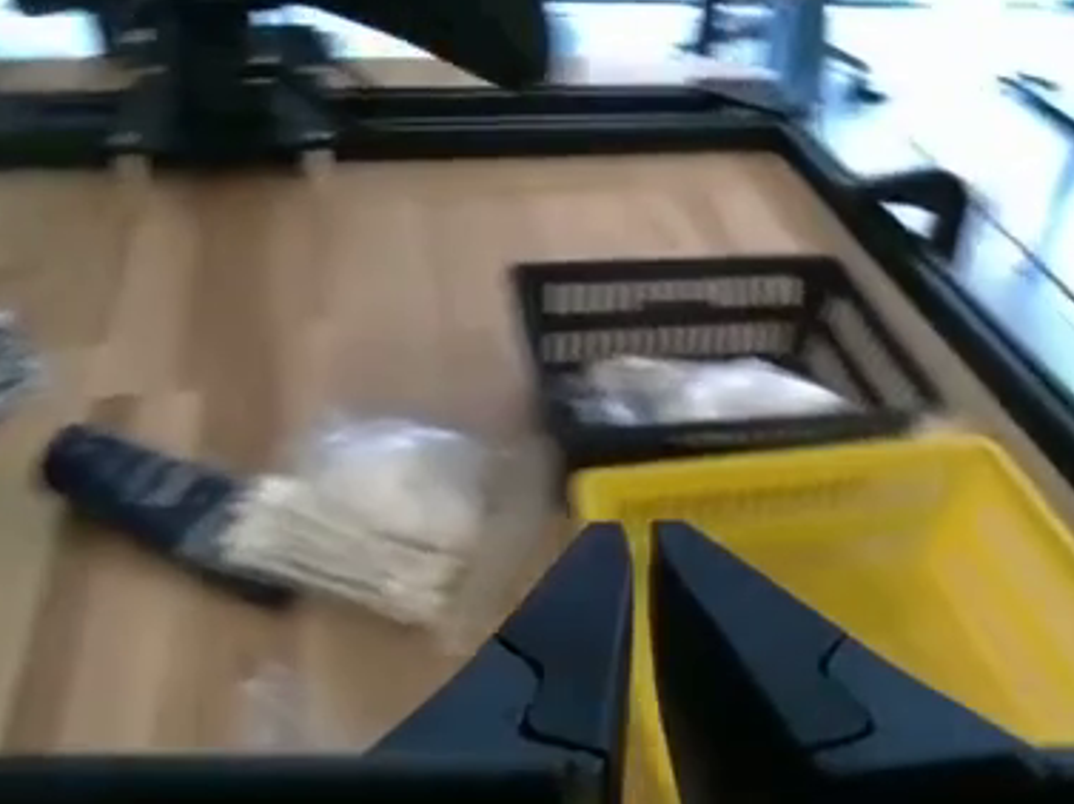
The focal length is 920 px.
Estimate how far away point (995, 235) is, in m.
2.394
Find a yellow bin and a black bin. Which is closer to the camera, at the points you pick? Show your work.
Yellow bin: pixel (901, 531), depth: about 33.7 cm
Black bin: pixel (776, 309), depth: about 43.1 cm
Compare the depths: 33.7 < 43.1
Answer: yellow bin
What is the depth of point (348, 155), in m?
0.581
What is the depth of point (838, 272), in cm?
41.8
